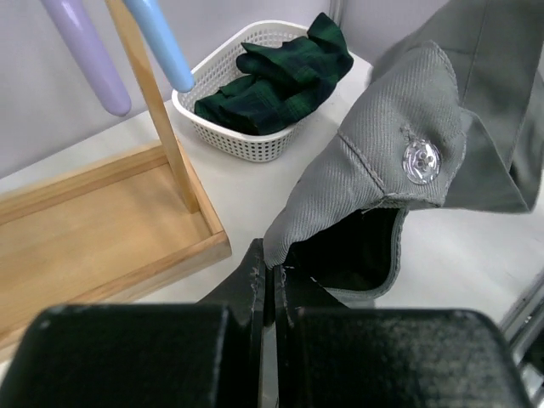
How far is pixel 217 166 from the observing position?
60.4 cm

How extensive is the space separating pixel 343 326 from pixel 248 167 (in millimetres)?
578

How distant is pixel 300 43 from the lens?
2.187 feet

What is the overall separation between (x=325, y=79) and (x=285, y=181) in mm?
180

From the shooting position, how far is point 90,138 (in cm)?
64.8

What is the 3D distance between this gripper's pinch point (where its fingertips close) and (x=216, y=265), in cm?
36.3

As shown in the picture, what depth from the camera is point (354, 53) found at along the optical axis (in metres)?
0.896

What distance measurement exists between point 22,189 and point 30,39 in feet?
0.741

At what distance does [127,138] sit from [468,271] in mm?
643

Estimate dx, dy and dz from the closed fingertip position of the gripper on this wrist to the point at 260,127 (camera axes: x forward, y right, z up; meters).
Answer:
(0.351, -0.017, 0.136)

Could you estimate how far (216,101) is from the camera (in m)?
0.605

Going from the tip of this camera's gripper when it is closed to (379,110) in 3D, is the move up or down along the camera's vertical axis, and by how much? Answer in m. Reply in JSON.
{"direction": "up", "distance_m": 0.047}

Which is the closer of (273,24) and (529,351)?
(529,351)

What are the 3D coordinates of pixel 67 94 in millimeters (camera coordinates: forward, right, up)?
(573, -357, 193)

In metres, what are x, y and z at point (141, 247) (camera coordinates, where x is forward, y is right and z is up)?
(0.506, -0.201, -0.065)

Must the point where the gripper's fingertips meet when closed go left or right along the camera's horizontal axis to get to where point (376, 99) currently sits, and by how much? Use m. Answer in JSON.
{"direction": "right", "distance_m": 0.034}

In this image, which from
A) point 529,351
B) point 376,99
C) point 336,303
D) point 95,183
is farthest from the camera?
point 95,183

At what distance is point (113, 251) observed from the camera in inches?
19.80

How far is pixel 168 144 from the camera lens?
1.341 ft

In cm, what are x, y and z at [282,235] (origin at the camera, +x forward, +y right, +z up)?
(10.6, 0.3, -1.0)

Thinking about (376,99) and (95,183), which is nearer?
(376,99)

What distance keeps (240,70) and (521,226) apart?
609 mm

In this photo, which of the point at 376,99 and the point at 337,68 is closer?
the point at 376,99

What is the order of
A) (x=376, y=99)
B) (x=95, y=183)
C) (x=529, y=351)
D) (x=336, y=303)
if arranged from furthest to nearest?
1. (x=95, y=183)
2. (x=529, y=351)
3. (x=376, y=99)
4. (x=336, y=303)

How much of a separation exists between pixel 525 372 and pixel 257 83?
1.915ft

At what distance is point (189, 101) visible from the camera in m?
0.630

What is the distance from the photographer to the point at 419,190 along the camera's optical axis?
0.343 feet
